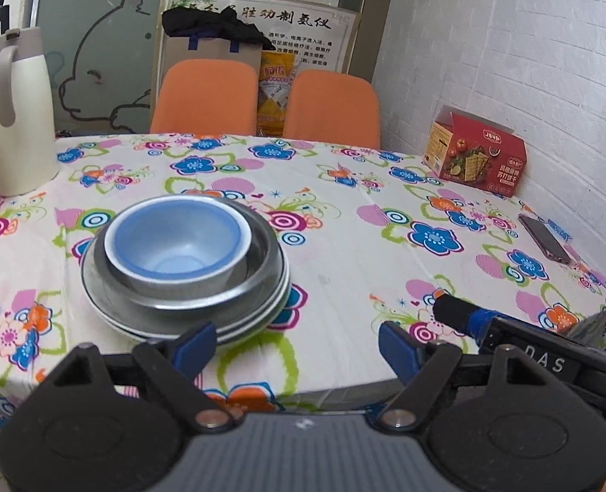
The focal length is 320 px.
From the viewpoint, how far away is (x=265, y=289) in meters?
0.234

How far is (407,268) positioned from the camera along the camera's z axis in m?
0.360

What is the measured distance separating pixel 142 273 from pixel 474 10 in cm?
117.8

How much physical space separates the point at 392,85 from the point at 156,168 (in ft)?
3.993

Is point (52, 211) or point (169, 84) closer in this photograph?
point (52, 211)

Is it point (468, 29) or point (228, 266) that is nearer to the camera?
point (228, 266)

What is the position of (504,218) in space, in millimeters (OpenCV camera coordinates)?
(415, -59, 560)

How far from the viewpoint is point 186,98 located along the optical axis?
0.957 m

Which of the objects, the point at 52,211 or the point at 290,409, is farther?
the point at 52,211

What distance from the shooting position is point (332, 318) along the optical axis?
279mm

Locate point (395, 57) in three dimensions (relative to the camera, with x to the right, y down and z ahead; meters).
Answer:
(0.427, -0.885, 1.253)

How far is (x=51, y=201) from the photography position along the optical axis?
349 millimetres

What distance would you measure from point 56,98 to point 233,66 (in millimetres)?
1144

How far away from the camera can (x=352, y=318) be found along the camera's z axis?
28.3cm

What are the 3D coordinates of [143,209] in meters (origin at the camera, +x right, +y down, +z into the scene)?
(-0.141, -0.032, 0.253)

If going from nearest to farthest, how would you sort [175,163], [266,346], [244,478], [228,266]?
[244,478] → [228,266] → [266,346] → [175,163]

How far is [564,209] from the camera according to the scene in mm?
545

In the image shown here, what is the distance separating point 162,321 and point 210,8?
154.8 centimetres

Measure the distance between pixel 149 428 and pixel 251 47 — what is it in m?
1.438

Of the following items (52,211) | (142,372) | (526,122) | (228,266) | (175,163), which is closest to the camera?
(142,372)

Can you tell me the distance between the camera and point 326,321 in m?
0.275

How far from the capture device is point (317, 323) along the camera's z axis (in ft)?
0.888

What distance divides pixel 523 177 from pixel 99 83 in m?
1.853
